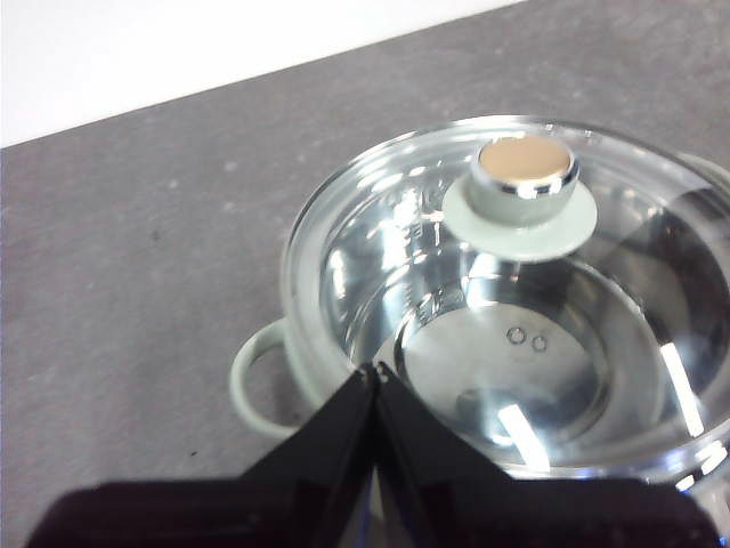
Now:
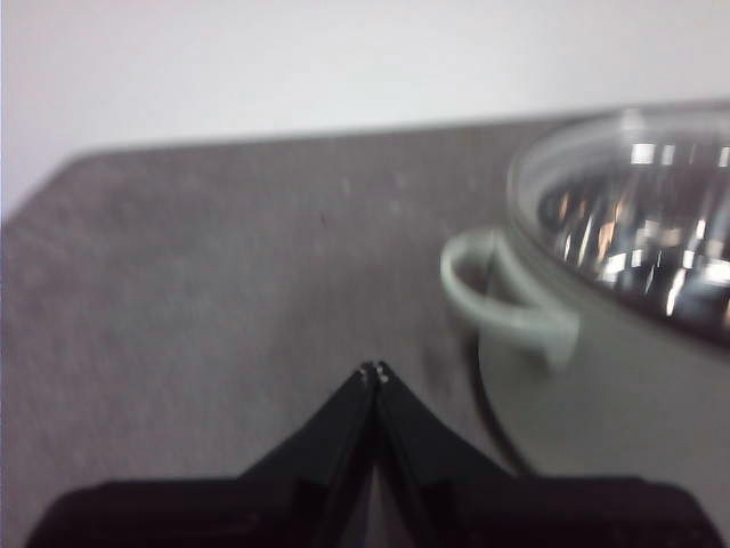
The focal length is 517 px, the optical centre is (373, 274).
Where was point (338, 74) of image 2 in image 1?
[134, 41]
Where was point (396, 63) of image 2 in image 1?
[196, 17]
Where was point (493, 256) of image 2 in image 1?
[280, 347]
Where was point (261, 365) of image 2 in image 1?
[120, 434]
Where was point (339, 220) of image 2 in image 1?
[172, 233]
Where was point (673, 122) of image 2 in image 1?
[440, 143]
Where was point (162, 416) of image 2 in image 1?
[36, 515]
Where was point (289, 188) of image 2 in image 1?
[112, 198]
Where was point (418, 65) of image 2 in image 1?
[221, 15]
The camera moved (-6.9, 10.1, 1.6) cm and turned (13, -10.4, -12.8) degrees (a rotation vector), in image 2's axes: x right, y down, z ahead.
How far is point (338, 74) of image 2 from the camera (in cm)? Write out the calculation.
In image 1: (134, 41)
Lens distortion: small
Without the rotation = (134, 41) rotated by (-13, 10.4, 12.8) degrees = (290, 148)
Parallax in y = 148 − 74 = 74 px
Pixels from centre = 148 − 274 = -126 px
Depth = (focal length × move down − pixels from centre × move ahead) ÷ parallax = (517 × 10.1 − (-126) × 1.6) ÷ 74 = (5221.7 − (-201.6)) ÷ 74 = 5423.3 ÷ 74 = 73.3 cm
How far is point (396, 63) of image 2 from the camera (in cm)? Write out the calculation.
In image 1: (196, 17)
Lens distortion: small
Without the rotation = (196, 17) rotated by (-13, 10.4, 12.8) degrees = (347, 137)
Parallax in y = 137 − 63 = 74 px
Pixels from centre = 137 − 274 = -137 px
Depth = (focal length × move down − pixels from centre × move ahead) ÷ parallax = (517 × 10.1 − (-137) × 1.6) ÷ 74 = (5221.7 − (-219.2)) ÷ 74 = 5440.9 ÷ 74 = 73.5 cm
